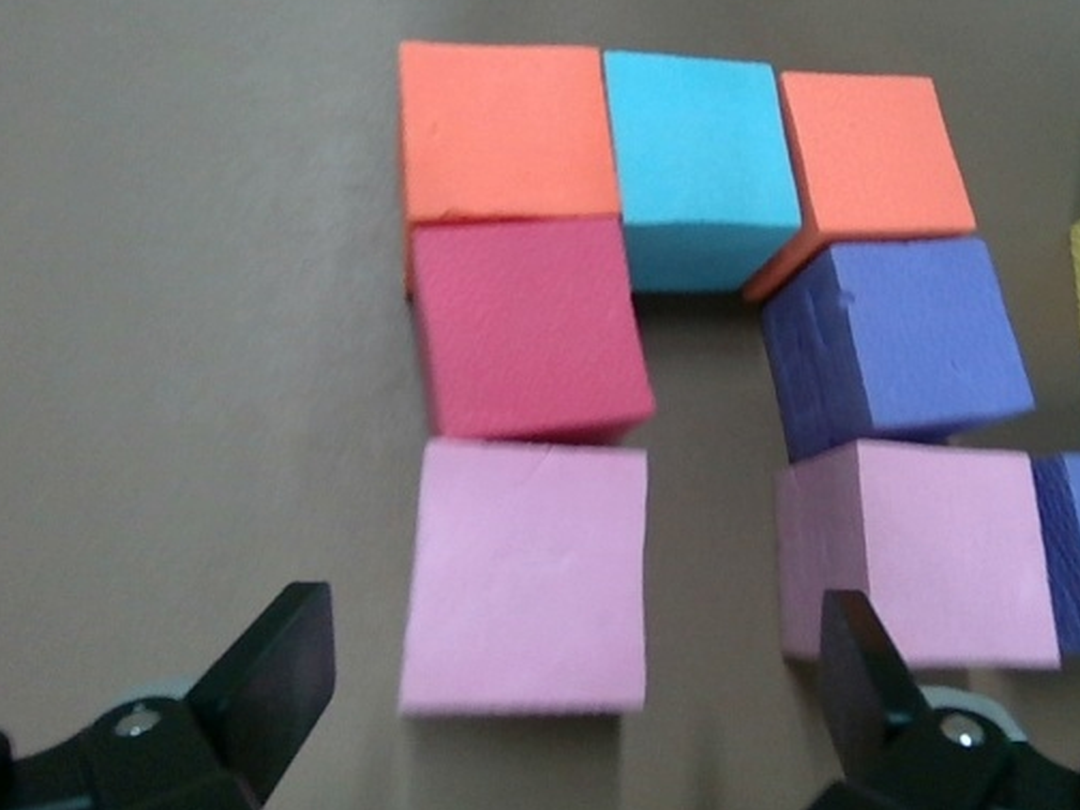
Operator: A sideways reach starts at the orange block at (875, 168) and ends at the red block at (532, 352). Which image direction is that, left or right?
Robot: Left.
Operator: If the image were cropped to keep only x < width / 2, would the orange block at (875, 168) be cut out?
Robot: Yes.
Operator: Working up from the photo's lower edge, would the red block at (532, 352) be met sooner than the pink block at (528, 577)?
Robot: No.
